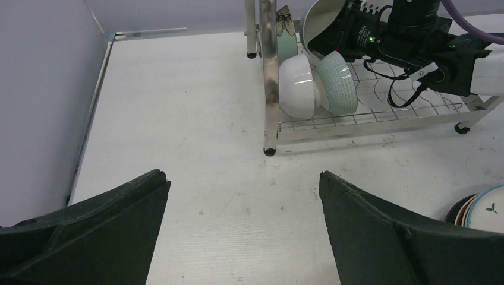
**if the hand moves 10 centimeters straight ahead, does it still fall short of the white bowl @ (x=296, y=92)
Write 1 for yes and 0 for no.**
1

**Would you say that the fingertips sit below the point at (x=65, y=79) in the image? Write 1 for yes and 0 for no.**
1

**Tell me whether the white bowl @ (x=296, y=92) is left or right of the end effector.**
right

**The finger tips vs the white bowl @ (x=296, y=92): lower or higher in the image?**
lower

